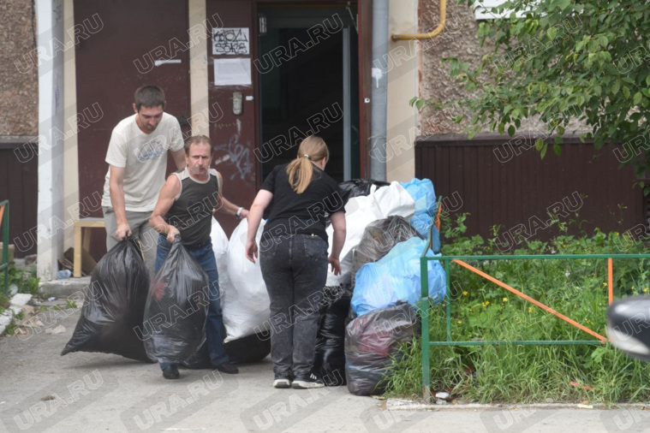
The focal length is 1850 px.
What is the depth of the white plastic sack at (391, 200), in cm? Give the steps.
Opposite edges: (374, 201), (414, 201)
Real size ~ 29.5 cm
Size in pixels = 414 - 374 = 40 px
Depth = focal length * real size / size in pixels = 1850 * 29.5 / 40 = 1364.4 cm
